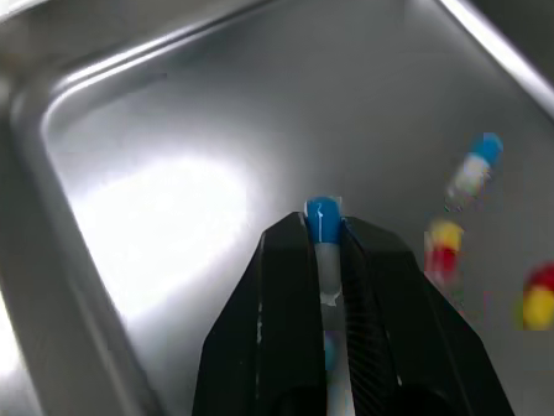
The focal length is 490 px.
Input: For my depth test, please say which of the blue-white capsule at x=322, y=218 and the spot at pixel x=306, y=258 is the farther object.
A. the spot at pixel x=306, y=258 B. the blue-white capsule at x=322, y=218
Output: B
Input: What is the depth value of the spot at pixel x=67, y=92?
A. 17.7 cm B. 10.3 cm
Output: A
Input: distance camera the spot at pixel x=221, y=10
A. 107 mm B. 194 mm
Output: B
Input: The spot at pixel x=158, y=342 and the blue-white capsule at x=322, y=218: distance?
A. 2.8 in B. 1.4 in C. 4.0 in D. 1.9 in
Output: A
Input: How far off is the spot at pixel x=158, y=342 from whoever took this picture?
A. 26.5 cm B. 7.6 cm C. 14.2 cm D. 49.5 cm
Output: C
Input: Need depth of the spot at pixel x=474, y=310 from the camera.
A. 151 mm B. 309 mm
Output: A
